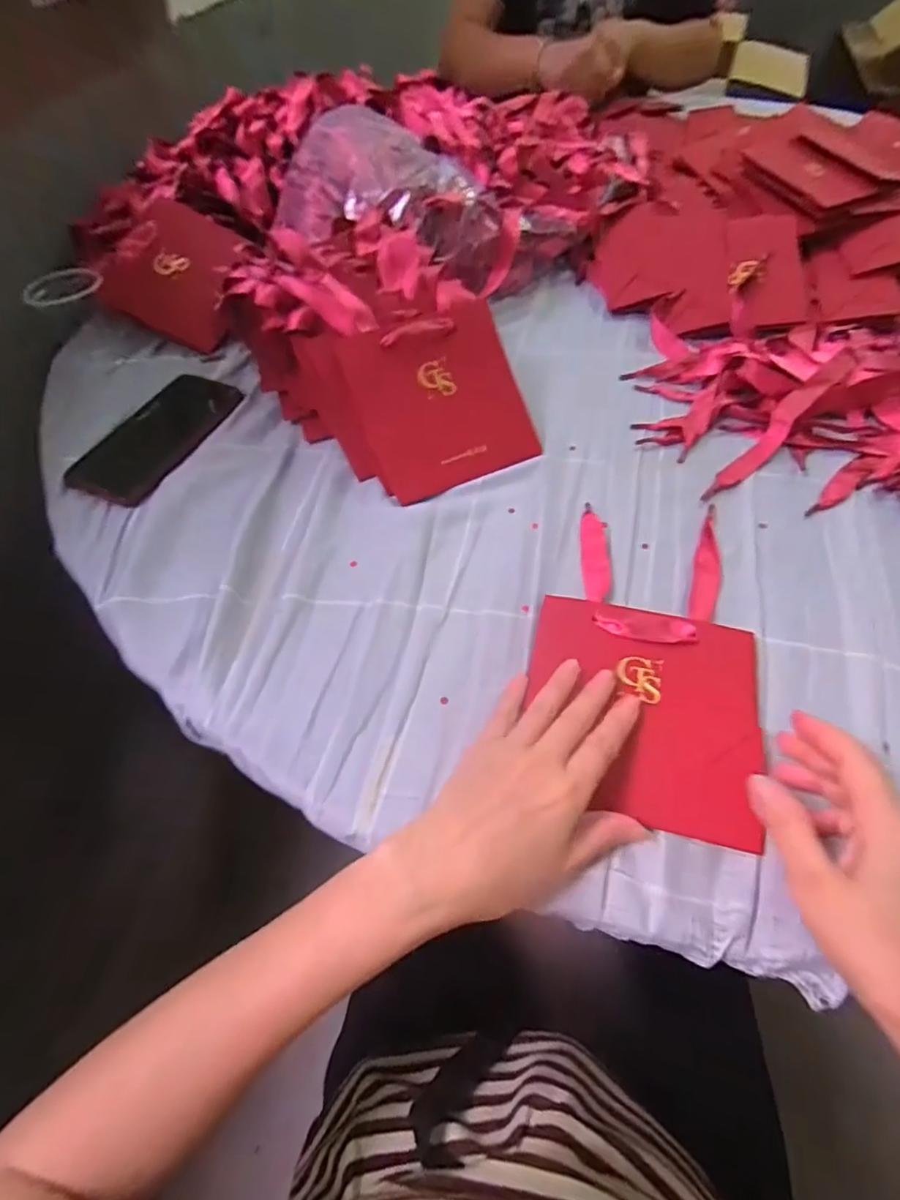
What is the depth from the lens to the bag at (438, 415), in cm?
46.9
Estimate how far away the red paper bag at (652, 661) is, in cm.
36.8
